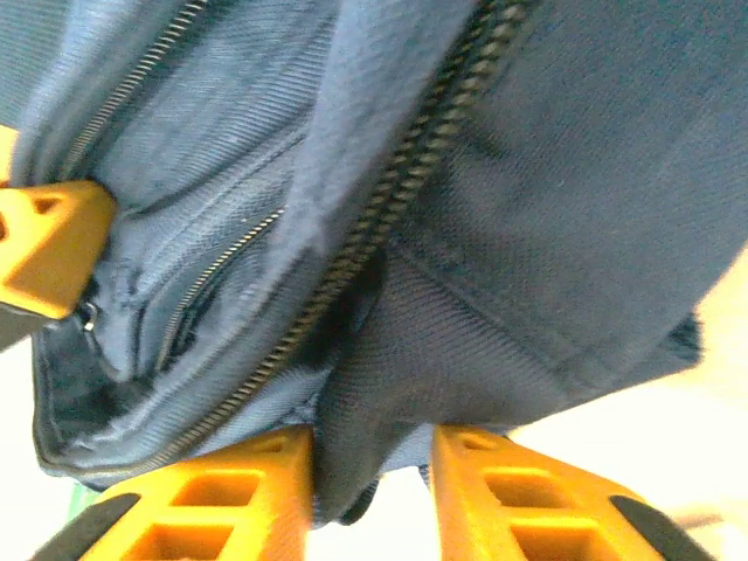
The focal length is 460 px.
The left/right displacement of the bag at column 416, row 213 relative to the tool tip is 0.7 centimetres to the right.
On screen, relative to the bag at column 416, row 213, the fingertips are lower.
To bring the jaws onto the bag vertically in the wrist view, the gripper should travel 4.6 centimetres up.
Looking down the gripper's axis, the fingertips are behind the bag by 0.9 centimetres.
